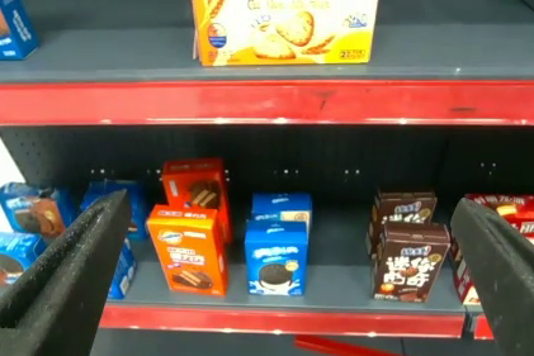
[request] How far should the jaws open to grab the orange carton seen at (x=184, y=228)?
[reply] Somewhere near 107 mm.
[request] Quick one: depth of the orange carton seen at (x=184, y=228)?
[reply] Looks like 624 mm.
